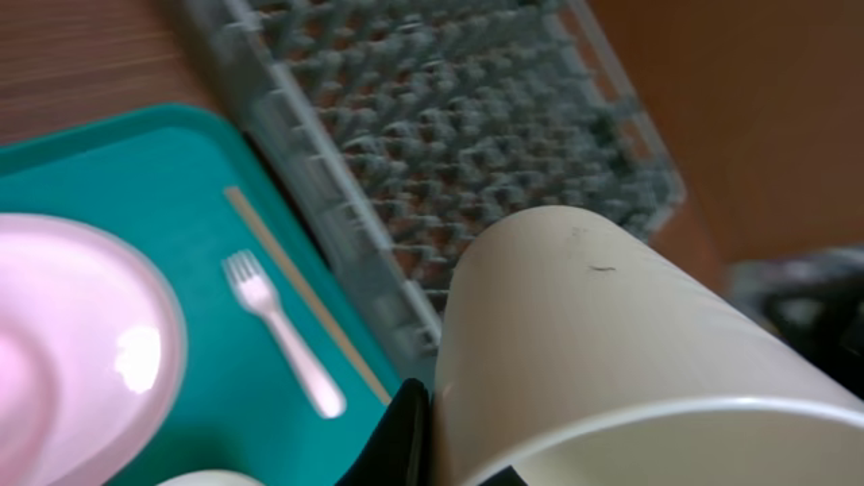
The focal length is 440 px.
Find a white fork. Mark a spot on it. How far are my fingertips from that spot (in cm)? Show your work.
Where the fingertips would meet: pixel (428, 399), depth ~ 9.5 cm
White fork: pixel (253, 288), depth ~ 36.1 cm
Forward = object depth - fingertip depth = 36.1 - 9.5 = 26.6 cm
Right of the fingertips ~ -14.7 cm
Down from the fingertips ~ 0.3 cm
Total distance = sqrt(forward**2 + right**2 + down**2) = sqrt(26.6**2 + (-14.7)**2 + 0.3**2) = 30.4 cm
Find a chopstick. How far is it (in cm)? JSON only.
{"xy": [235, 195], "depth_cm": 37.8}
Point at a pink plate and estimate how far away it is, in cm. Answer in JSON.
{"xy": [88, 294], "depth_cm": 30.0}
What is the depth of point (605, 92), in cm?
66.1
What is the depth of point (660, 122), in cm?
85.7
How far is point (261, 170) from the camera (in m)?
0.385
